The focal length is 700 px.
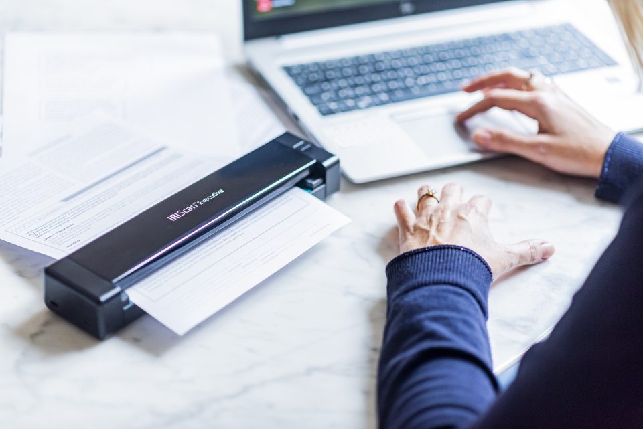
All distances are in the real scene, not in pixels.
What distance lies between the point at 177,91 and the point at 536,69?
1.80ft

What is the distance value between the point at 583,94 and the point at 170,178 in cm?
62

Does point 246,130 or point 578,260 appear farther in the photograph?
point 246,130

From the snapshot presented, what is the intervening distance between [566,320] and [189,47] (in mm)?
828

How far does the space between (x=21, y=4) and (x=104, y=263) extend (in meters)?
0.73

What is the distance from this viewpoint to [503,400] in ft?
1.62

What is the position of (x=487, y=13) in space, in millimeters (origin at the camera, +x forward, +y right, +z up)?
(1194, 284, 342)

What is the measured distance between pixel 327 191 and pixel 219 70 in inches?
13.5

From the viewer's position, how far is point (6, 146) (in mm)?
859

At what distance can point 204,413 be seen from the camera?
589 mm

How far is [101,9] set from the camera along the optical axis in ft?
3.93

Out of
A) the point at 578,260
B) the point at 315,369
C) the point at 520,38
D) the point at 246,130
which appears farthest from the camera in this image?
the point at 520,38

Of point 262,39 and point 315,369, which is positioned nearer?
point 315,369

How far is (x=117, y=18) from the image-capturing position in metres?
1.19

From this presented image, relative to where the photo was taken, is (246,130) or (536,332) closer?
(536,332)

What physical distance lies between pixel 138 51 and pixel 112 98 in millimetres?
150

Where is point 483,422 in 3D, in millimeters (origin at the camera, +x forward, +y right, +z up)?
(498, 115, -148)

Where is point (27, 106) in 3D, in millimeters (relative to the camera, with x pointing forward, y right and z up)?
(939, -394, 144)

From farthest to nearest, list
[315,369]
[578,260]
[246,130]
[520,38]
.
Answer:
[520,38] → [246,130] → [578,260] → [315,369]

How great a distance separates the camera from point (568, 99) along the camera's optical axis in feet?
3.17

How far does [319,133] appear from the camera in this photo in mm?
928

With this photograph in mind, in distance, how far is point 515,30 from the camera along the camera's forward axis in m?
1.16

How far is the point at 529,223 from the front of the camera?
0.84 metres
